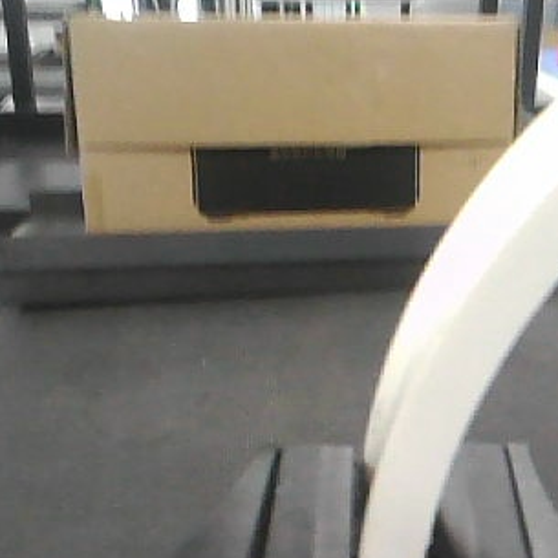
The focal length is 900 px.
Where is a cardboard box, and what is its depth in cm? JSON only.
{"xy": [161, 85], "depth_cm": 88.2}
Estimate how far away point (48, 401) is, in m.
0.759
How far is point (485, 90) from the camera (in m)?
0.940
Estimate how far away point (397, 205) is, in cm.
96.0
